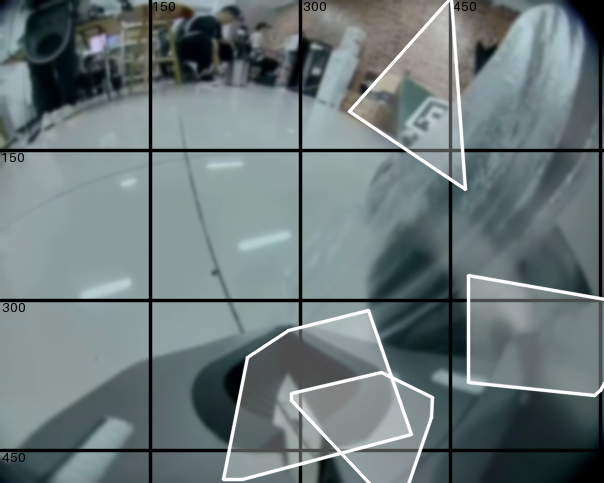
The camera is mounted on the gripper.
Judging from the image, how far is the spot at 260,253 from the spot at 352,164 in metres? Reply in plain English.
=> Close to 0.392 m.
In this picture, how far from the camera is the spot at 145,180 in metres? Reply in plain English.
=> Somewhere near 0.171 m.
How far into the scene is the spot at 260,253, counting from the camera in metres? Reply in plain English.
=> I'd say 0.159 m.
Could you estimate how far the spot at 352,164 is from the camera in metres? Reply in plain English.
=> Close to 0.425 m.
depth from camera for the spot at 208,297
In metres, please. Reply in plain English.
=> Roughly 0.116 m.
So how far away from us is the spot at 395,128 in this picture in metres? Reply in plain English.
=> About 1.856 m.
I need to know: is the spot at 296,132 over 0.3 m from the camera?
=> yes
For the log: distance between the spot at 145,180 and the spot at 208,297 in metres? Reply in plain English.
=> It comes to 0.209 m.
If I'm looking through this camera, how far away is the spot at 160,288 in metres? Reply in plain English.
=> Roughly 0.105 m from the viewpoint.
